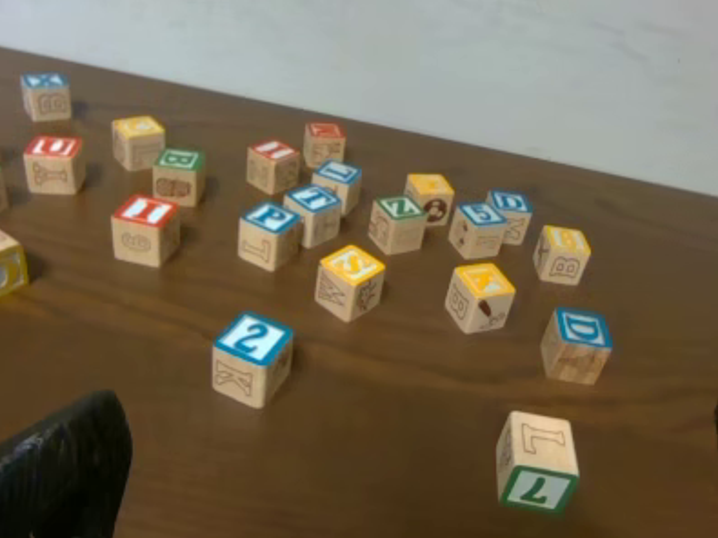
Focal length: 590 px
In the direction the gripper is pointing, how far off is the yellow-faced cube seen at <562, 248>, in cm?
30.5 cm
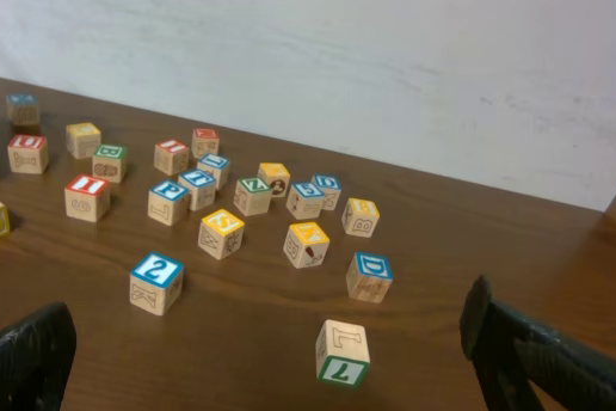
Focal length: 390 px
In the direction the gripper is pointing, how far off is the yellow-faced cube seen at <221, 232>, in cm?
22.6 cm
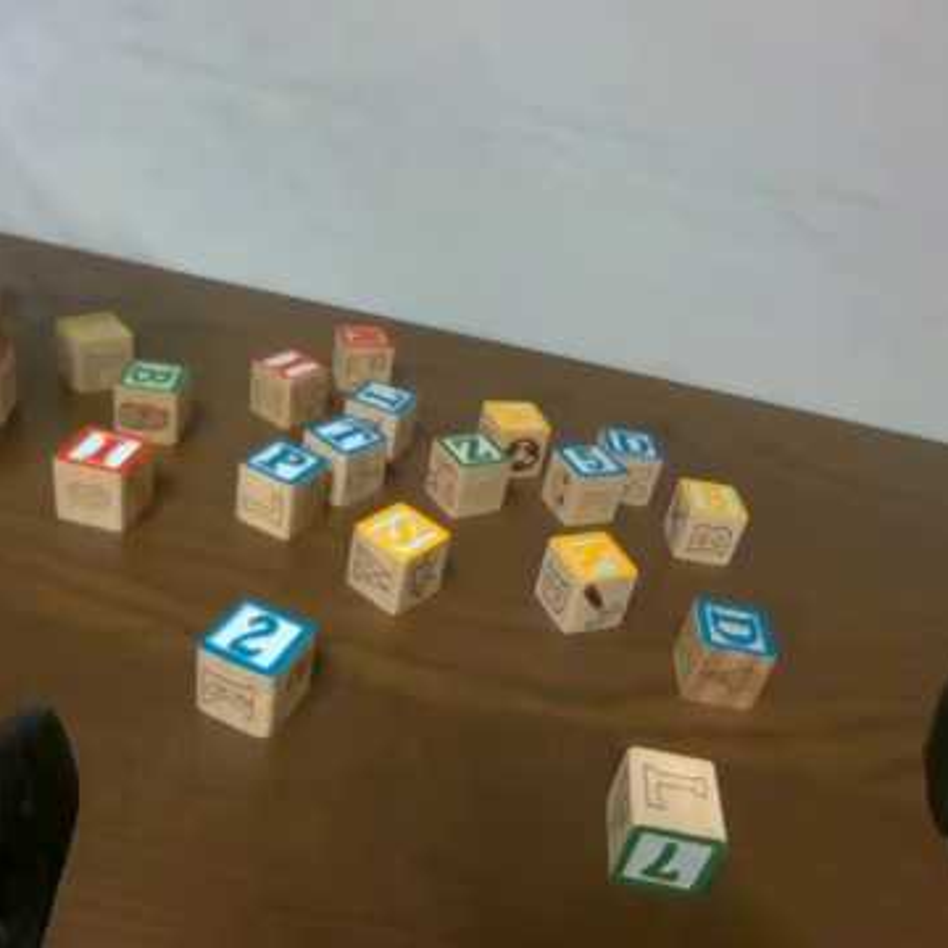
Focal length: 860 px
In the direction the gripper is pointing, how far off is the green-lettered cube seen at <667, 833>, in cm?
11.8 cm
